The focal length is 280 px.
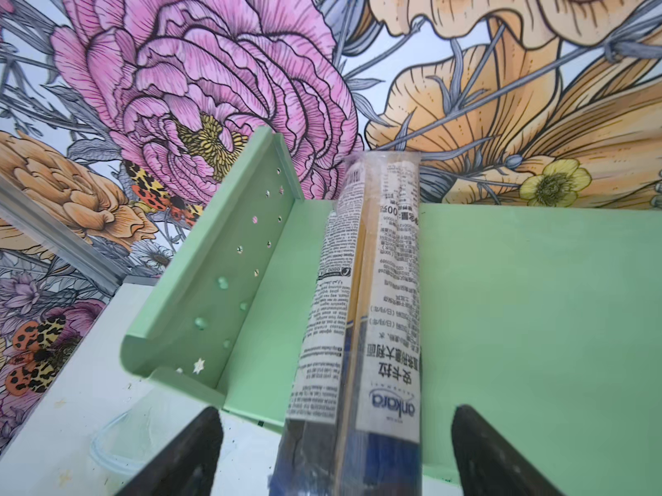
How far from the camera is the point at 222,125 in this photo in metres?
0.326

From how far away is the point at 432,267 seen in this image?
219 millimetres

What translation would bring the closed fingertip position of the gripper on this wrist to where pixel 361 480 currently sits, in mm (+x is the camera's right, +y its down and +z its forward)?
(14, 46, 33)

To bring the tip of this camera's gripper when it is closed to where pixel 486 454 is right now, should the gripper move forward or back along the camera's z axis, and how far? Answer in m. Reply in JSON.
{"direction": "back", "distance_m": 0.025}

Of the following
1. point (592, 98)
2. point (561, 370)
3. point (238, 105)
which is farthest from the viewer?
point (238, 105)

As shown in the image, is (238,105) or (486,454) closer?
(486,454)

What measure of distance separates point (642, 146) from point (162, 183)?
1.805ft

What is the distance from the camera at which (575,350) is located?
16.5 centimetres

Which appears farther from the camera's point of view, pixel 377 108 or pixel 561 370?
pixel 377 108

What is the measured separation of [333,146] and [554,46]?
0.637 ft

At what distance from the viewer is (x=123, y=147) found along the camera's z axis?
1.274ft

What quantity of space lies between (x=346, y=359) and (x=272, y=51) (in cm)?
25.3

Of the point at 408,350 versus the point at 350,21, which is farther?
the point at 350,21

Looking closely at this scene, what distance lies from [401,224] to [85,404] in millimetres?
652

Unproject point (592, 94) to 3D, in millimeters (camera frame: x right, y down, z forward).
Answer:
(207, -113, 222)

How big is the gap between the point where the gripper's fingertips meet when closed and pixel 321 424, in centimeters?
5.7

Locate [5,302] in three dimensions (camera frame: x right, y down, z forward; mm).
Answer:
(-618, 97, 537)

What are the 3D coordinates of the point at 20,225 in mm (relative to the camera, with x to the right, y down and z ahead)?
(-598, -41, 551)

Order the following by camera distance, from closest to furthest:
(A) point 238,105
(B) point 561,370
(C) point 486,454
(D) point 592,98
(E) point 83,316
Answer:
(C) point 486,454 → (B) point 561,370 → (D) point 592,98 → (A) point 238,105 → (E) point 83,316

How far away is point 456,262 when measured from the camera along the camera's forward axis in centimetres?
21.8

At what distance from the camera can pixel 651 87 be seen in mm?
211

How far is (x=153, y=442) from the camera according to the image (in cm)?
44.6

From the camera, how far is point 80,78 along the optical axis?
0.326 m

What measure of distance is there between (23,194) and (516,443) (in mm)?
803

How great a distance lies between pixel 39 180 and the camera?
0.490m

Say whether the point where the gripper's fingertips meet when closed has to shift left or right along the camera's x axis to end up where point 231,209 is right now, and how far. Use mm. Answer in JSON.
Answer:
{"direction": "left", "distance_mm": 67}

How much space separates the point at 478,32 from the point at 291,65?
154 millimetres
